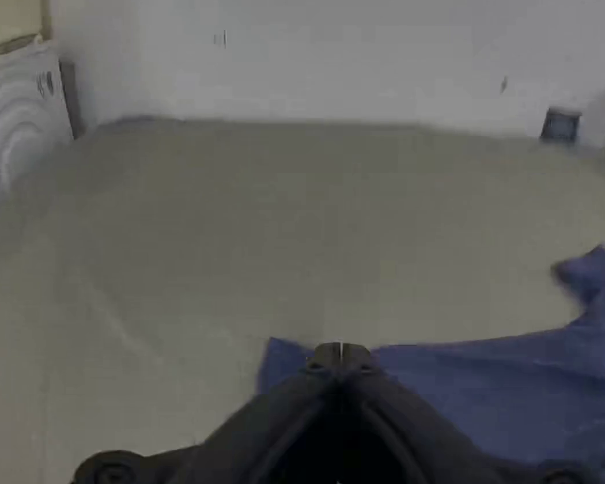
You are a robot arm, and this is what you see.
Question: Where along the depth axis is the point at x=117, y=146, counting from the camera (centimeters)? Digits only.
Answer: 74.5

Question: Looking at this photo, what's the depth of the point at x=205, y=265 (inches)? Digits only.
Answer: 16.4

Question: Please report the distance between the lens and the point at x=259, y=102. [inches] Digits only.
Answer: 39.8

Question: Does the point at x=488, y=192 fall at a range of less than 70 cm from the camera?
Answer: yes

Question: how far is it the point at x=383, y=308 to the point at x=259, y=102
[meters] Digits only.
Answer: 0.878

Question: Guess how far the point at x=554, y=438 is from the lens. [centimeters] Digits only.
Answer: 21.0

